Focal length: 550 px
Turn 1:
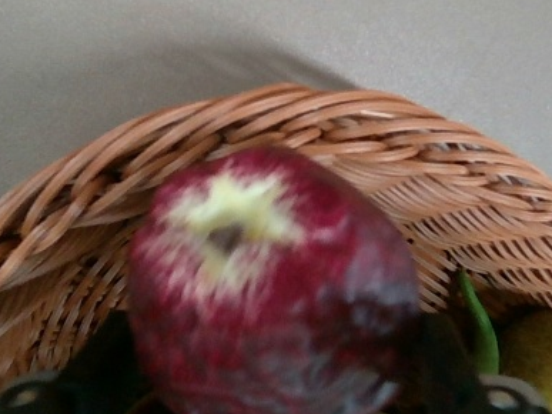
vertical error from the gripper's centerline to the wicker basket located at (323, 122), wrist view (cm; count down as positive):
-6.9
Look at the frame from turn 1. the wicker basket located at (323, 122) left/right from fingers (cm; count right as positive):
1.3
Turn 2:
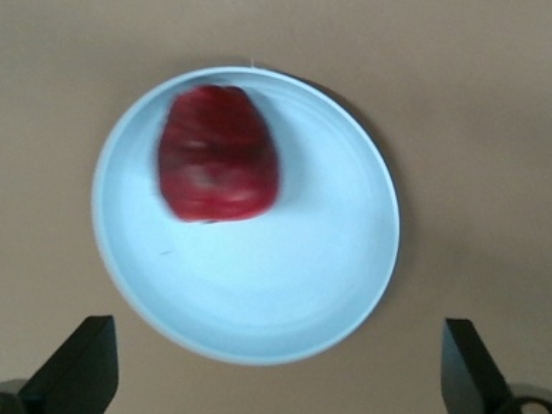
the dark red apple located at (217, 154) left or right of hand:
left
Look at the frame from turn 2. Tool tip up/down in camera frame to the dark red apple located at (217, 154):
up
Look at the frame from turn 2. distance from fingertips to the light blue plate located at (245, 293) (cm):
21.9
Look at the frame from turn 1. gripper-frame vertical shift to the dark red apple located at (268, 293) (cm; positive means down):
-3.4
